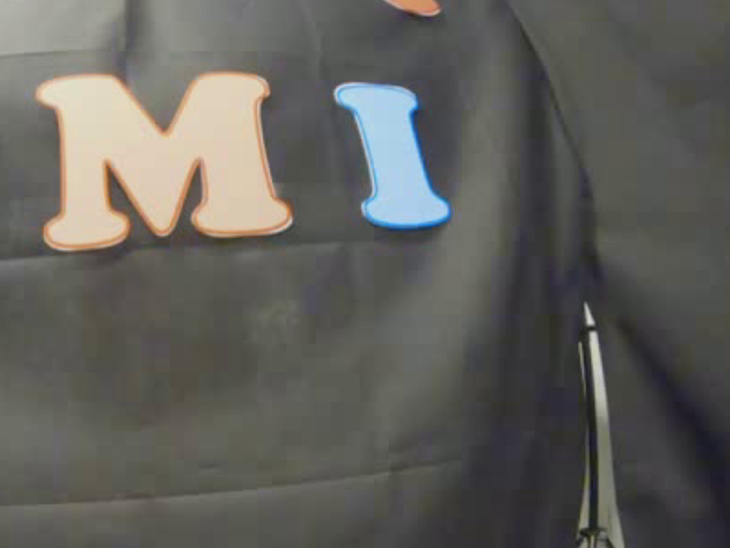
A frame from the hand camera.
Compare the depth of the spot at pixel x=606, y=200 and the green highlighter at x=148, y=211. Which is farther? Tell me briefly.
There isn't a green highlighter in this view.
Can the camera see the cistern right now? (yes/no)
No
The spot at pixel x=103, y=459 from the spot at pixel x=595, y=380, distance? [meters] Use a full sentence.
As the crow flies, the spot at pixel x=103, y=459 to the spot at pixel x=595, y=380 is 0.821 metres.
